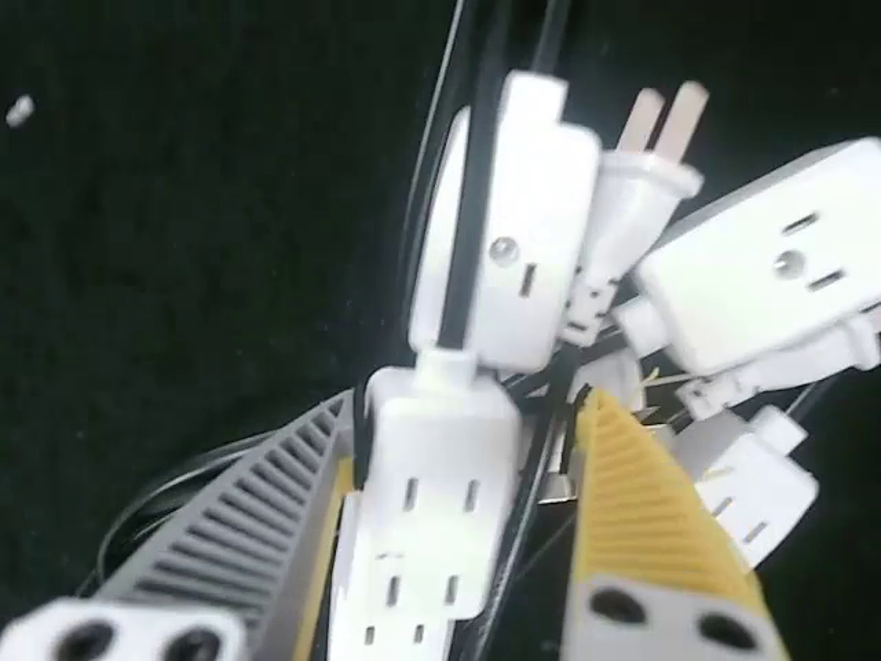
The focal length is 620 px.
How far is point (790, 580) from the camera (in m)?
0.166
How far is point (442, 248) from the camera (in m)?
0.117
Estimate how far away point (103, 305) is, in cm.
13.6
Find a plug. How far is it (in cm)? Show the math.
Position in the image: (775, 262)
Edge pixels: (729, 194), (803, 338)
Apparent span = √((803 − 729)² + (338 − 194)²) = 162 px
True span ≈ 3.0 cm
Depth = focal length × true span ÷ apparent span = 620 × 3.0 ÷ 162 = 11.5 cm
